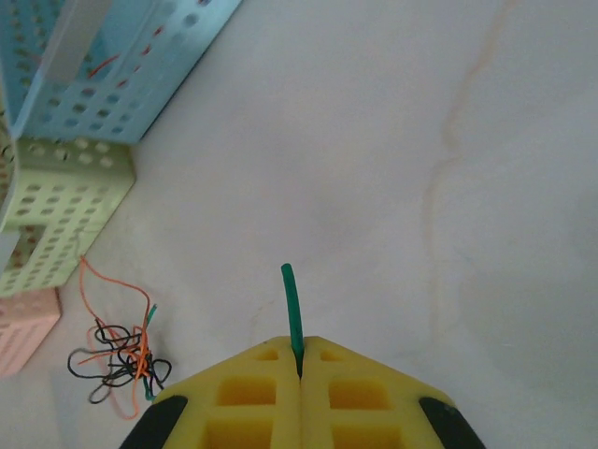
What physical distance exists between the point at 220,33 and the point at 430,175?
0.167m

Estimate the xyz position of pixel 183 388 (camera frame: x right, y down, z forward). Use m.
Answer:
(-0.021, 0.030, 0.067)

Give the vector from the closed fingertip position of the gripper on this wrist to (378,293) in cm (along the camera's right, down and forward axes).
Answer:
(3.4, -0.4, 6.6)

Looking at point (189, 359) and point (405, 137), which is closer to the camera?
point (405, 137)

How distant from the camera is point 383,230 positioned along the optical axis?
159mm

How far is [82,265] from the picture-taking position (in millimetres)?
365

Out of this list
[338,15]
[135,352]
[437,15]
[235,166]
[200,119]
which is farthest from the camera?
[135,352]

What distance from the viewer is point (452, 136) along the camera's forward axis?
5.53 inches

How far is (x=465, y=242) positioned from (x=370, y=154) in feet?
0.181

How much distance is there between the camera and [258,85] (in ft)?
0.685

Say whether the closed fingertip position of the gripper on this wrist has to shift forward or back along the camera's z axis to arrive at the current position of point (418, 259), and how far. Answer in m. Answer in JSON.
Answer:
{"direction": "forward", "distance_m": 0.055}

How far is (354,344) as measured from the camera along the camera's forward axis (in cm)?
16.7

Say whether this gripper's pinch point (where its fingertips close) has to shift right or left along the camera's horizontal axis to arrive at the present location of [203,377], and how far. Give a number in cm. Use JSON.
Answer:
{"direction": "left", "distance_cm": 2.0}

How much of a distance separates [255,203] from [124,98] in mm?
118

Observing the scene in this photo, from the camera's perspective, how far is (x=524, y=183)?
12.5 centimetres

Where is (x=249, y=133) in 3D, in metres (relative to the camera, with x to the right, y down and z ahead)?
(-0.027, -0.053, 0.213)

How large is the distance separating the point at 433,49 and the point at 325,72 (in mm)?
53

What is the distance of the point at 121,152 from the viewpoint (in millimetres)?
296

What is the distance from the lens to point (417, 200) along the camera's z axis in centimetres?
14.9

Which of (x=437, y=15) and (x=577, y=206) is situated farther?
(x=437, y=15)

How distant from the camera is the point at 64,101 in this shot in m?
0.218

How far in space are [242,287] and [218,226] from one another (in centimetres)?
4.2

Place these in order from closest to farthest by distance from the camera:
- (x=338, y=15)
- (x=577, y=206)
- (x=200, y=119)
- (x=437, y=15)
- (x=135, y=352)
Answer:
(x=577, y=206)
(x=437, y=15)
(x=338, y=15)
(x=200, y=119)
(x=135, y=352)

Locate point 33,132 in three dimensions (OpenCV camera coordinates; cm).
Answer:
(-16.5, -5.8, 22.8)

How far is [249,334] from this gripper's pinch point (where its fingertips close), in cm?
12.4

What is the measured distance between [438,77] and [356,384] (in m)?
0.123

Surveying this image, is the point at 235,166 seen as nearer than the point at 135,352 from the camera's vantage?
Yes
